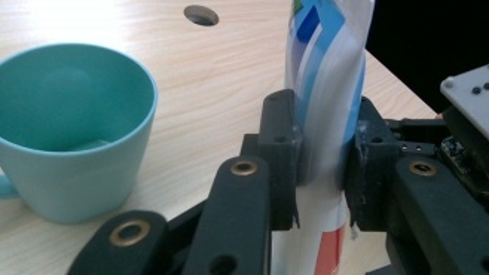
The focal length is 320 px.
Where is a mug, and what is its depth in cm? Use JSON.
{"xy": [64, 106], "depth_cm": 22.6}
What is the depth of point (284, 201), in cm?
7.9
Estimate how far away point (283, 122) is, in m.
0.087
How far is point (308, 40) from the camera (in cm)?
8.8
